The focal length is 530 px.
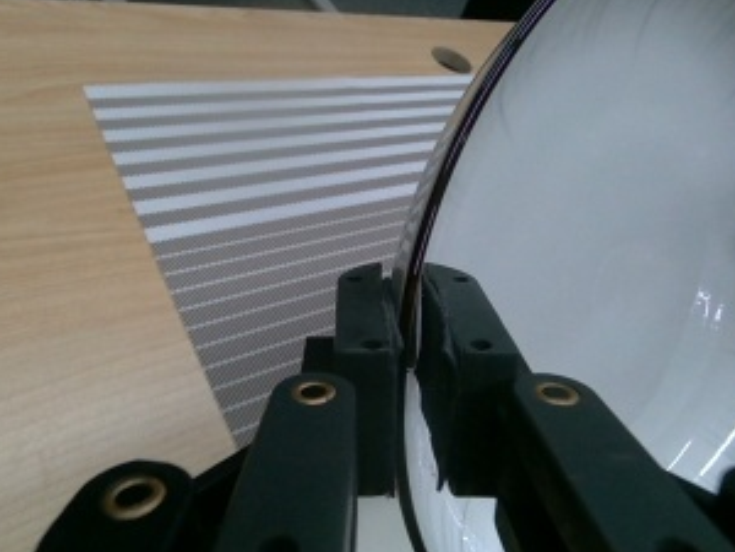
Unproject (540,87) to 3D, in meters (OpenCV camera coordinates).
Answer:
(0.049, -0.054, 0.153)

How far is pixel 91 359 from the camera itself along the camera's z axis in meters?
0.274

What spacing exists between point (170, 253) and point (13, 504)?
0.173 m

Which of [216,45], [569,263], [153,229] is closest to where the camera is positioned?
[569,263]

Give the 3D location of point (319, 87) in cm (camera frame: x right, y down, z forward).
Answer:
(-5.8, -22.6, 63.6)

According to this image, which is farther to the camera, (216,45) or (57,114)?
(216,45)

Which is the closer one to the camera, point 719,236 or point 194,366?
point 719,236

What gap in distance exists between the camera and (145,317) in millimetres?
308

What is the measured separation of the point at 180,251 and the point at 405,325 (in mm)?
286

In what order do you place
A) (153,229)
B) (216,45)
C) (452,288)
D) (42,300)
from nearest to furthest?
(452,288), (42,300), (153,229), (216,45)

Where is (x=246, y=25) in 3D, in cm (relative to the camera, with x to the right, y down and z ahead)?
(-14.5, -29.8, 63.0)

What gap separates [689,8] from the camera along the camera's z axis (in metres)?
0.166

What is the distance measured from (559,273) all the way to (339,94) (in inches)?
20.55

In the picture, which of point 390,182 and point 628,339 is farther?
point 390,182

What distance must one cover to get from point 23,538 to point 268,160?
34.9 cm

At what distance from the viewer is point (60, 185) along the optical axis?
1.081 ft

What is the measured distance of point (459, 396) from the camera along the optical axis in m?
0.079

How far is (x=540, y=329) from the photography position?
0.186m

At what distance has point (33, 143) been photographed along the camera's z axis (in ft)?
1.102

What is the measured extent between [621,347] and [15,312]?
28.3 cm

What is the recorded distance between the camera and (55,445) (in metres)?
0.239

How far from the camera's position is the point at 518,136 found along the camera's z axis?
6.24 inches

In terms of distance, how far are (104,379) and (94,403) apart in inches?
0.58
